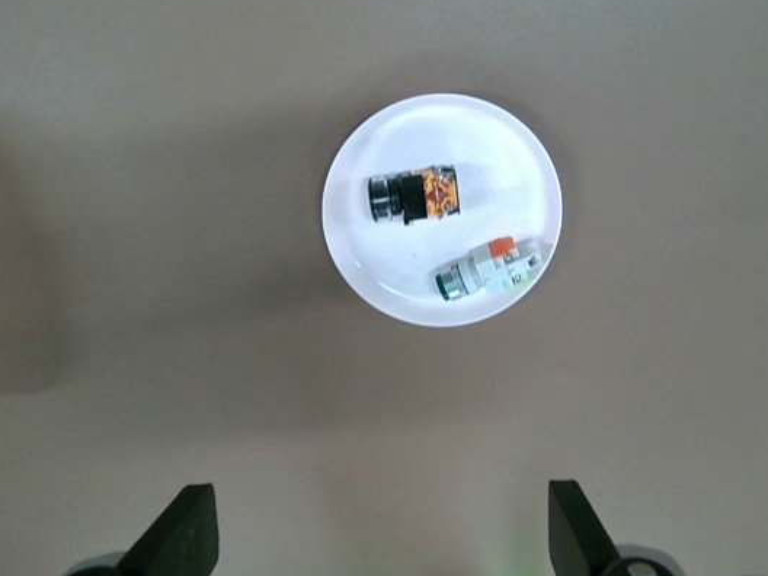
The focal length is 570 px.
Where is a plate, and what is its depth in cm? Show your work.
Pixel: (389, 262)
Endpoints: (324, 221), (560, 199)
Span in the image = √((560 - 324)² + (221 - 199)²) = 237 px
Physical span ≈ 18.3 cm
Depth = focal length × physical span / span in the image = 570 × 18.3 / 237 = 44.0 cm
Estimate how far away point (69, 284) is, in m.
0.484
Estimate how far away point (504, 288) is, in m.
0.436
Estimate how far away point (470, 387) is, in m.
0.515
